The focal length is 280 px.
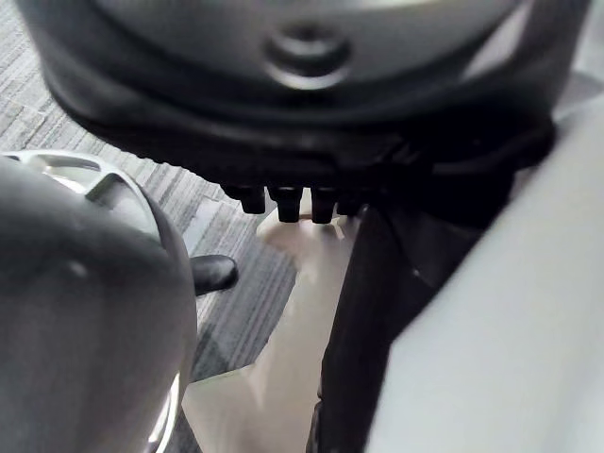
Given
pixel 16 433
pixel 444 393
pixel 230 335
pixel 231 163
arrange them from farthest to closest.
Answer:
pixel 230 335, pixel 16 433, pixel 231 163, pixel 444 393

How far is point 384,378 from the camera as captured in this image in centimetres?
4.3

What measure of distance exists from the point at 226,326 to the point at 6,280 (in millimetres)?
467

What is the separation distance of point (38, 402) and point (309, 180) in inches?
5.19

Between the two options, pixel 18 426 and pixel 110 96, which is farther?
pixel 18 426

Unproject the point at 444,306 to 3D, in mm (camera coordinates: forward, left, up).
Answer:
(42, -20, -10)

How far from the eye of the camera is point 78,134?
1.896 feet

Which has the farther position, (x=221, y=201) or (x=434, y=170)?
(x=221, y=201)

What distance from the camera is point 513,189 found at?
0.050 metres

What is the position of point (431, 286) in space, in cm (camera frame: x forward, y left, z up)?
(4.1, -1.7, -0.6)

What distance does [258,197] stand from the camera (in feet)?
0.374

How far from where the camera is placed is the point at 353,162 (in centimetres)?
5.9

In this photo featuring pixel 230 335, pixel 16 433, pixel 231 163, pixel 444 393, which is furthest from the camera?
pixel 230 335

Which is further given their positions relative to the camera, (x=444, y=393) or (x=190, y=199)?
(x=190, y=199)

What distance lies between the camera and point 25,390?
10.0 centimetres

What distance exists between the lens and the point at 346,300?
0.212 feet

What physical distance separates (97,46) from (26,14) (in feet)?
0.042

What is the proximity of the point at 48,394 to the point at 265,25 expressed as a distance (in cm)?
14.7

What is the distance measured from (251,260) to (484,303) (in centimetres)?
56.3

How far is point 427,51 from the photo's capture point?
0.044 m

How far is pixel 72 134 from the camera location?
0.577 m

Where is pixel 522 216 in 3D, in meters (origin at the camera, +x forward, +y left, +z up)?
(0.050, -0.037, 0.005)

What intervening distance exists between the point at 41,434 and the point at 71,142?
2.215 ft
